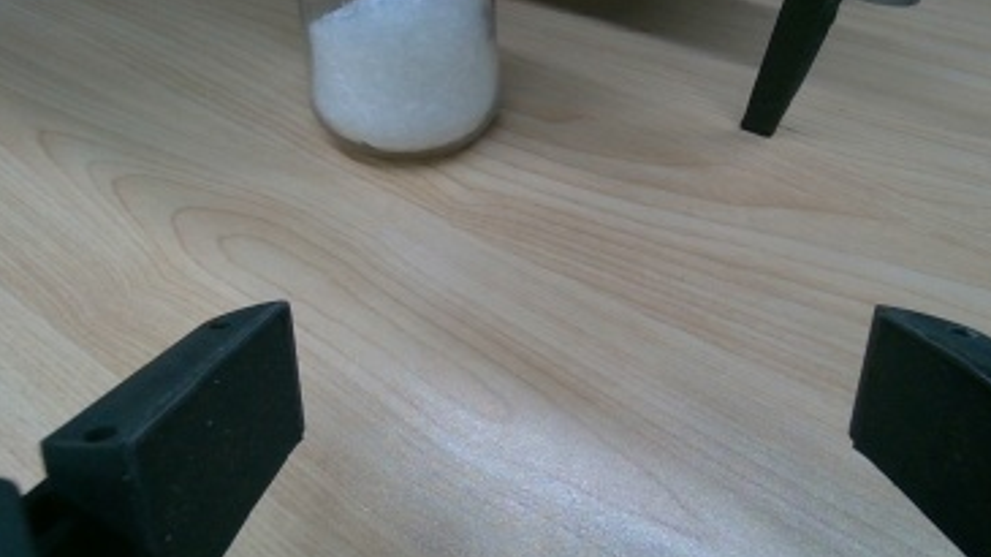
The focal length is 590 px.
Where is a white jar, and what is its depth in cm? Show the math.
Location: (400, 61)
Edge pixels: (310, 55), (498, 55)
Size in pixels = 498 - 310 = 188 px
Real size ≈ 5.4 cm
Distance from the camera = focal length × real size / size in pixels = 590 × 5.4 / 188 = 16.9 cm
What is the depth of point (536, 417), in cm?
12.5
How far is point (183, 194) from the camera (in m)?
0.17
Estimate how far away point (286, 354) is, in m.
0.08
